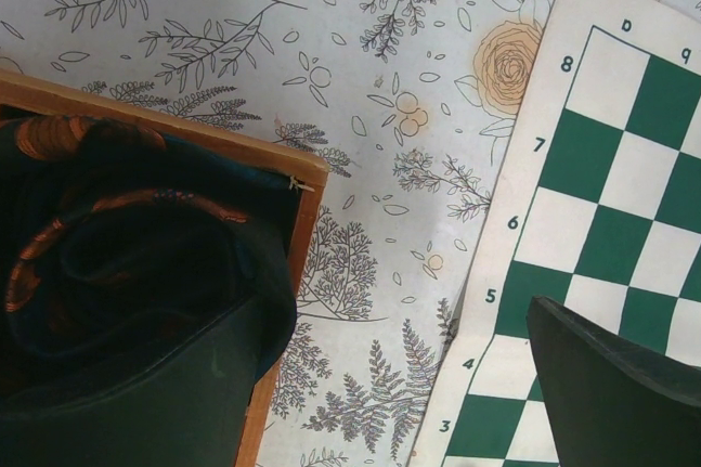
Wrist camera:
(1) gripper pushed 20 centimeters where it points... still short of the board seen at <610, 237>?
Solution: No
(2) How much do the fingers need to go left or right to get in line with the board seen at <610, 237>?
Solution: 10.8 centimeters right
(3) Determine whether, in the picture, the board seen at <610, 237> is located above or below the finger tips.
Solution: Above
